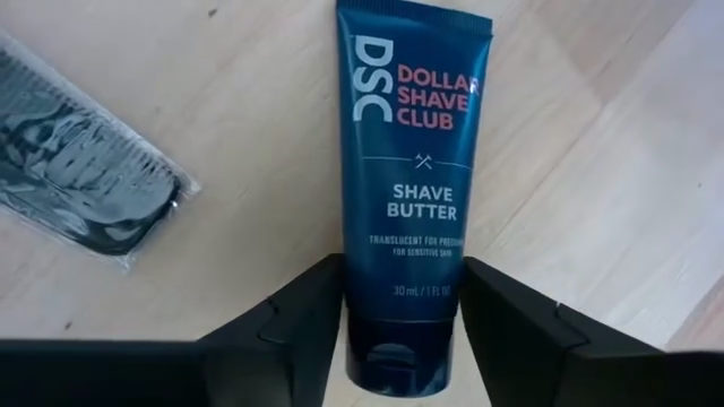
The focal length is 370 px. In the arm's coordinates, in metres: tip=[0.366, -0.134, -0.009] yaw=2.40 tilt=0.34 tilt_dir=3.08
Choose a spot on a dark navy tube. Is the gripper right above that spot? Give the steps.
Dark navy tube: at (413, 45)
Where the gripper would land: (399, 270)
Gap right in the picture ≈ -0.003 m
Gap up in the picture ≈ 0.060 m
Picture right, in the arm's axes = (cos(yaw), sin(yaw)) = (cos(2.40), sin(2.40)) = (-0.737, 0.675)
Picture up, in the arm's axes = (-sin(yaw), cos(yaw)) = (-0.675, -0.737)
Move = gap right × picture right + gap up × picture up = -0.003 × (-0.737, 0.675) + 0.060 × (-0.675, -0.737) = (-0.038, -0.046) m
Goal = tip + move = (0.366, -0.134) + (-0.038, -0.046) = (0.328, -0.180) m
Length of the move = √((-0.038)² + (-0.046)²) = 0.060 m
Lined up (within 0.02 m)? 0.060 ≥ 0.02, so no
